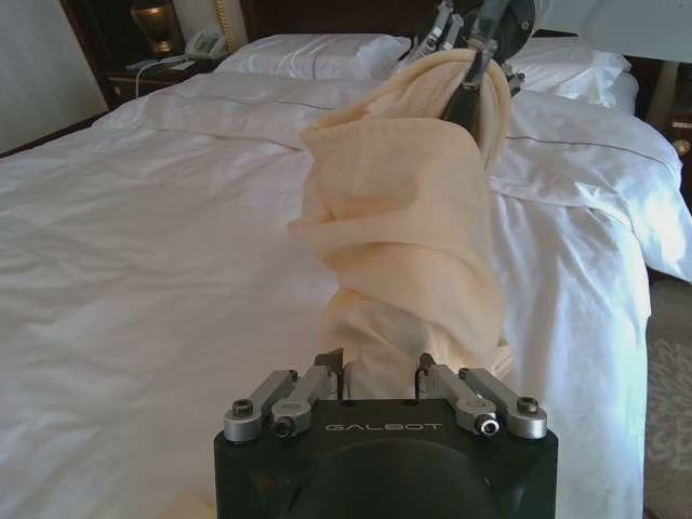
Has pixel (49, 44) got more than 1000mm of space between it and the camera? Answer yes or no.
Yes
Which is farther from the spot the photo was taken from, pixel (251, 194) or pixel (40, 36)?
Pixel (40, 36) is further.
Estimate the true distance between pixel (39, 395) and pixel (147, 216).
Close to 478mm.
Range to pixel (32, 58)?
2964mm from the camera.
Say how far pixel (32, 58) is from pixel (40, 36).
My estimate is 170mm.
